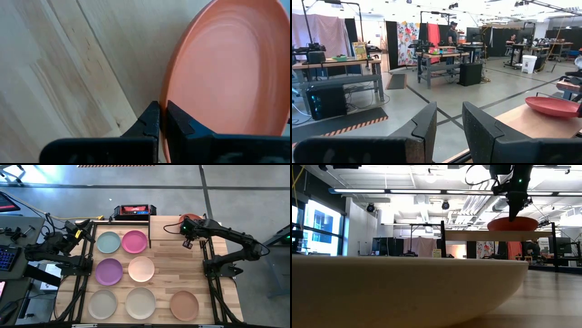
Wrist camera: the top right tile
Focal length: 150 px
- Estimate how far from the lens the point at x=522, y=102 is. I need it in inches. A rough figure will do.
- That's 117 in.
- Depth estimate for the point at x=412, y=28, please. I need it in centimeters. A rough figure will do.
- Roughly 515 cm.
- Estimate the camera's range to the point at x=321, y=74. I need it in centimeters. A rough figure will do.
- Somewhere near 271 cm.
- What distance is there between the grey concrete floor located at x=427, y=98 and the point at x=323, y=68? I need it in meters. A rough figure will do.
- Just about 2.00 m.
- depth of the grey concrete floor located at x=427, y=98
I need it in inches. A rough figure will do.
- Its depth is about 126 in.
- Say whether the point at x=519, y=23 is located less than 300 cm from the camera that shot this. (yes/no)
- no
